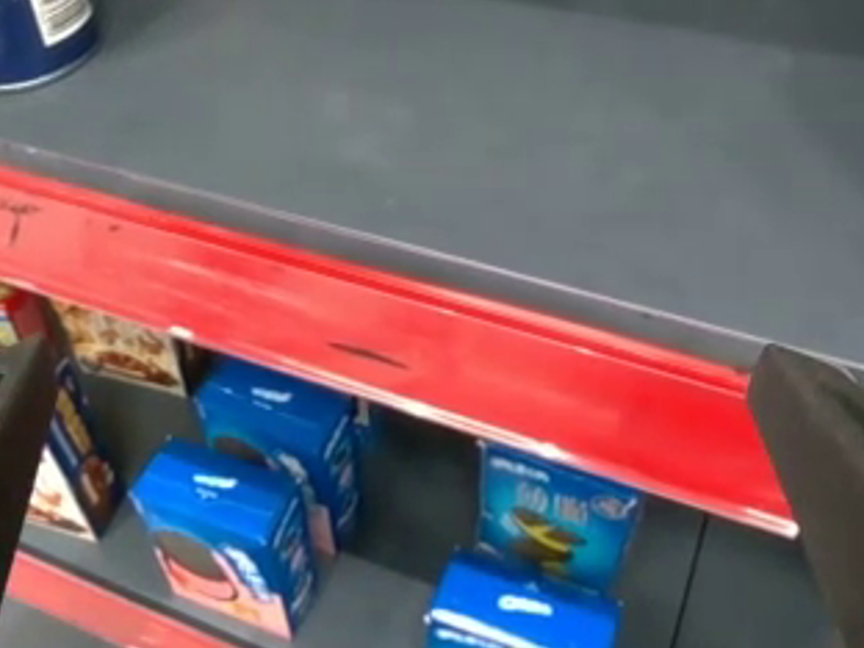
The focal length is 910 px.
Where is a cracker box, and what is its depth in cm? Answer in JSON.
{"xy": [222, 508], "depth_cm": 53.6}
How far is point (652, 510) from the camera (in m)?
0.649
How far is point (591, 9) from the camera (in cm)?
33.3
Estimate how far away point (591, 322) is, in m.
0.251
